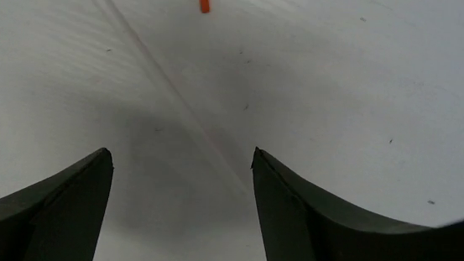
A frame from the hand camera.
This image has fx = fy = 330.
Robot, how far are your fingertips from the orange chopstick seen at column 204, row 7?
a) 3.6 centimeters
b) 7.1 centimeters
b
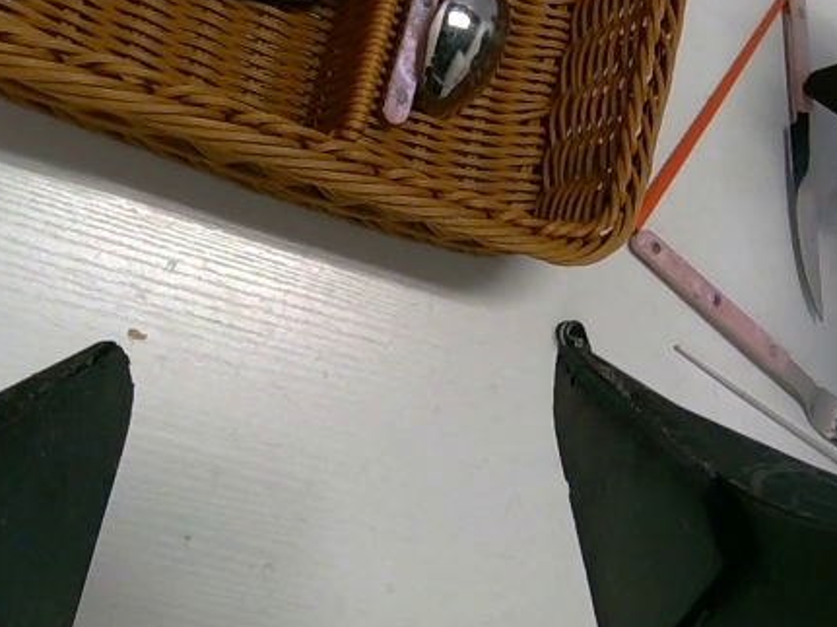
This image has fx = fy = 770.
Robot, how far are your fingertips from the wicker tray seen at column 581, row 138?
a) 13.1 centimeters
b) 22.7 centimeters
b
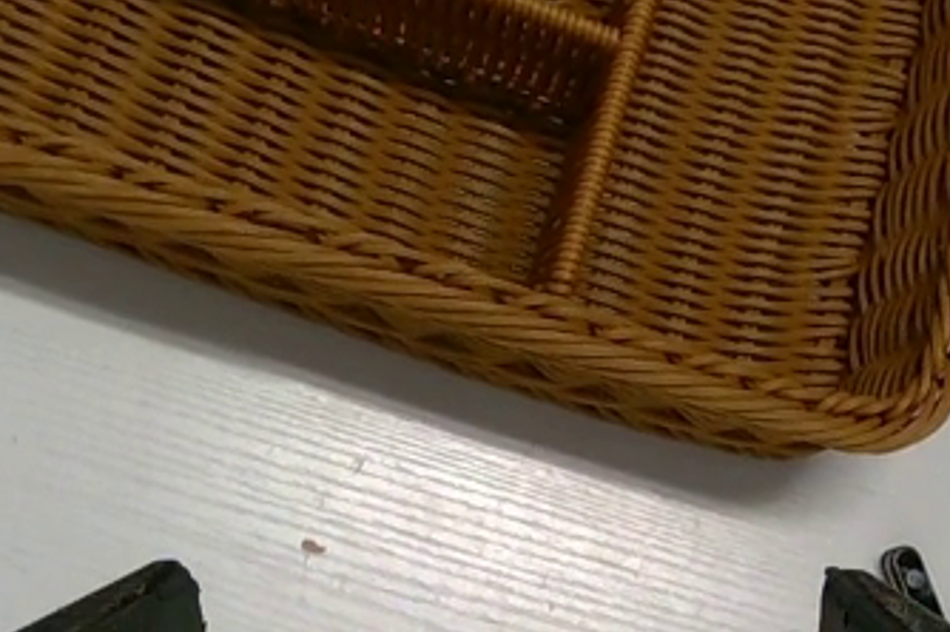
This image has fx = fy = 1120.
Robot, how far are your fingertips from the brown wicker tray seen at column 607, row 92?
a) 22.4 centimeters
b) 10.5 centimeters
a
